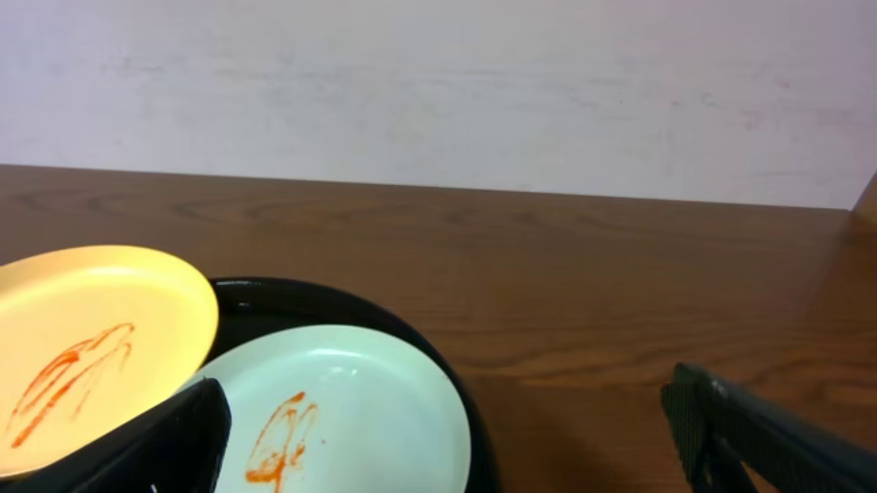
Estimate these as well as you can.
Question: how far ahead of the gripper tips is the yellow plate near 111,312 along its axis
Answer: around 200 mm

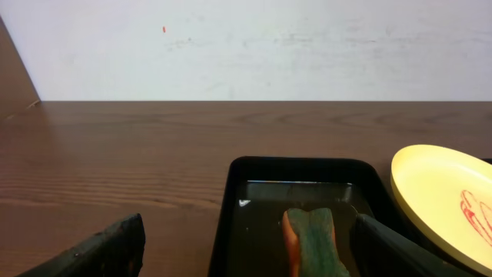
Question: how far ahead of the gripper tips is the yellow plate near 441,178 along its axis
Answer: around 195 mm

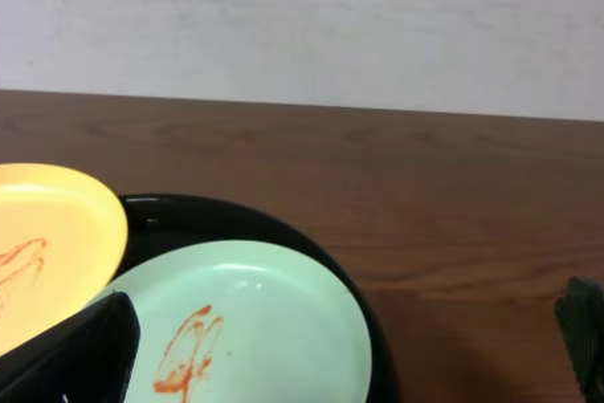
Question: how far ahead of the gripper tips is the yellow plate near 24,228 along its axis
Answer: around 200 mm

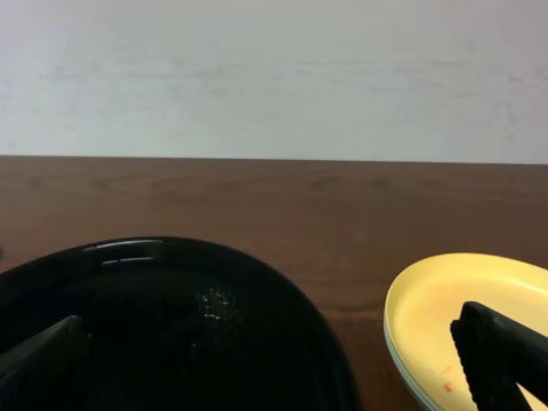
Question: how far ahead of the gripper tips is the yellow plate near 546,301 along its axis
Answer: around 183 mm

